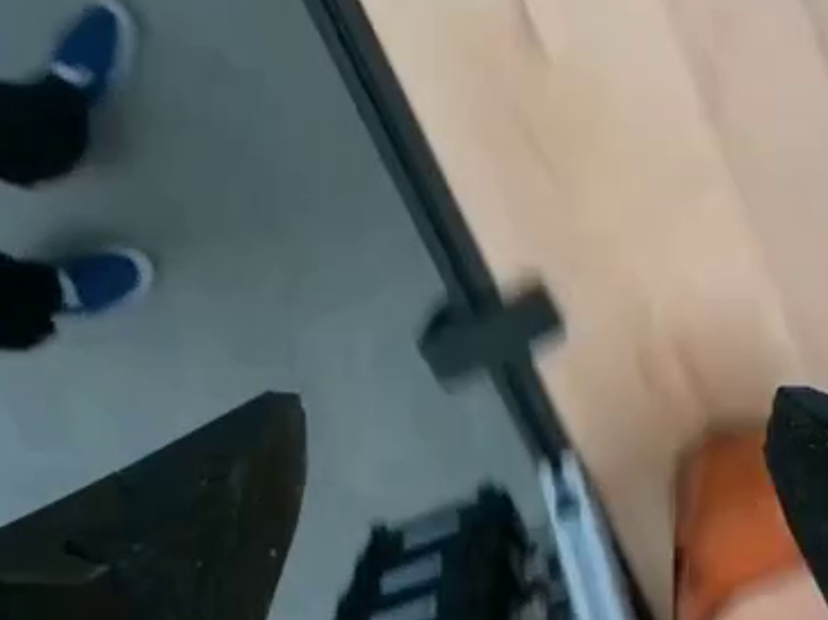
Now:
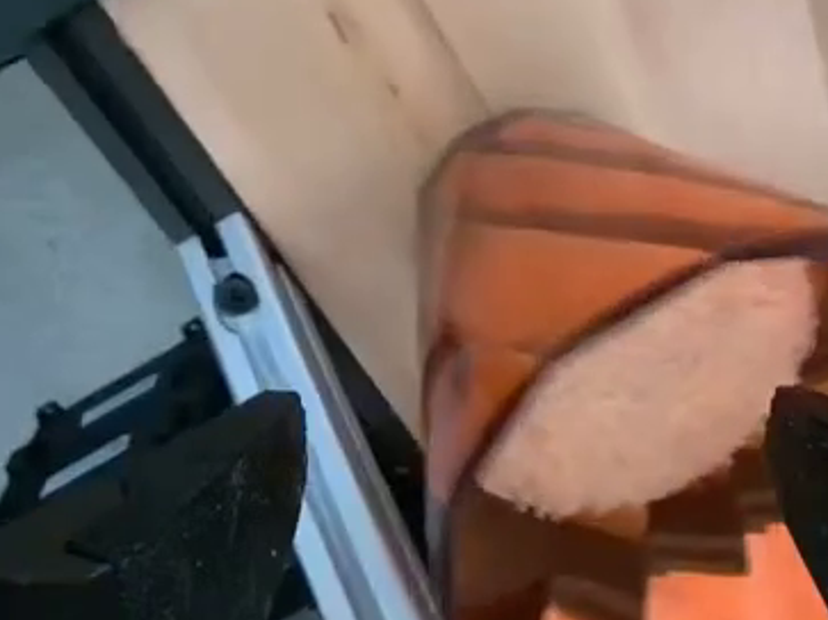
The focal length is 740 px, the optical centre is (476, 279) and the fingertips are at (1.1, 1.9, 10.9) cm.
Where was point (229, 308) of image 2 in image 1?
[561, 508]
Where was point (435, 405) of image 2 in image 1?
[683, 590]
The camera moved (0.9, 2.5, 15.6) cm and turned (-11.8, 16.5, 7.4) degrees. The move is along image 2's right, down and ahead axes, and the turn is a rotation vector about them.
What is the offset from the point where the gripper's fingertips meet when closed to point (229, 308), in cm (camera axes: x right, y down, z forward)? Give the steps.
In image 1: (561, 508)
Lens distortion: small
Without the rotation = (561, 508) rotated by (11.8, -16.5, -7.4) degrees = (365, 350)
Disparity in x = 365 - 229 = 136 px
Pixels from centre = 365 - 476 = -111 px
Depth = (focal length * move right - pixels from centre * move ahead) / disparity = (740 * 0.9 - (-111) * 15.6) / 136 = (666 - (-1731.6)) / 136 = 2397.6 / 136 = 17.6 cm
Right of the camera = (x - centre x) * depth / focal length = (229 - 476) * 17.6 / 740 = -5.9 cm
Down from the camera = (y - centre y) * depth / focal length = (308 - 279) * 17.6 / 740 = 0.7 cm
Offset = (right, down, depth) - fingertips = (-5.9, 0.7, 17.6) - (1.1, 1.9, 10.9) = (-7.0, -1.2, 6.7) cm
Between the fingers? no
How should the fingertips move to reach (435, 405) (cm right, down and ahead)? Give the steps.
In image 1: (683, 590)
Lens distortion: small
Without the rotation = (683, 590) rotated by (11.8, -16.5, -7.4) degrees = (484, 401)
Disparity in x = 484 - 435 = 49 px
Pixels from centre = 484 - 476 = 8 px
Depth = (focal length * move right - pixels from centre * move ahead) / disparity = (740 * 0.9 - 8 * 15.6) / 49 = (666 - 124.8) / 49 = 541.2 / 49 = 11.0 cm
Right of the camera = (x - centre x) * depth / focal length = (435 - 476) * 11.0 / 740 = -0.6 cm
Down from the camera = (y - centre y) * depth / focal length = (405 - 279) * 11.0 / 740 = 1.9 cm
Offset = (right, down, depth) - fingertips = (-0.6, 1.9, 11.0) - (1.1, 1.9, 10.9) = (-1.7, 0.0, 0.1) cm
Between the fingers? yes
